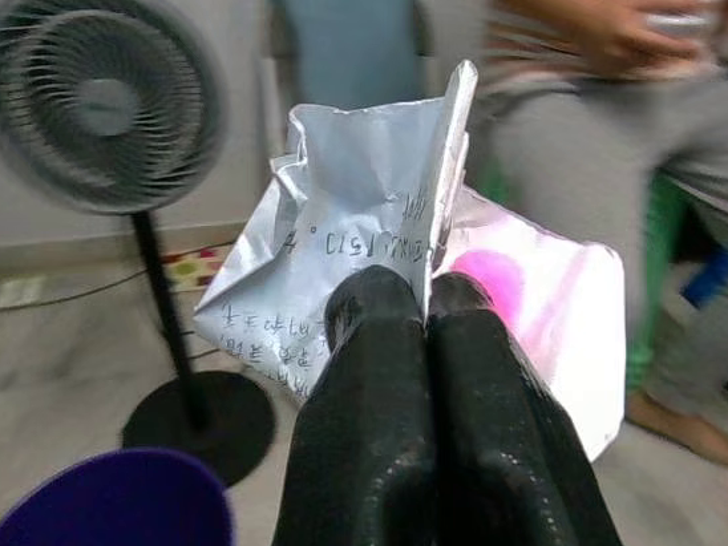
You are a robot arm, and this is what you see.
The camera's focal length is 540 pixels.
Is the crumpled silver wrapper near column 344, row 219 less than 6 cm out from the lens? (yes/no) no
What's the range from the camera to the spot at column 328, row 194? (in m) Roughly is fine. 0.13 m
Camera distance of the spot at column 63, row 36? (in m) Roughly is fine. 0.59 m
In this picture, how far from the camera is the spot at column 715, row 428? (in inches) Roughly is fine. 41 in
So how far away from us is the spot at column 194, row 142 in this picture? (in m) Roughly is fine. 0.68 m
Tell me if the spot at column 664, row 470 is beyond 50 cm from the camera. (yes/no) yes
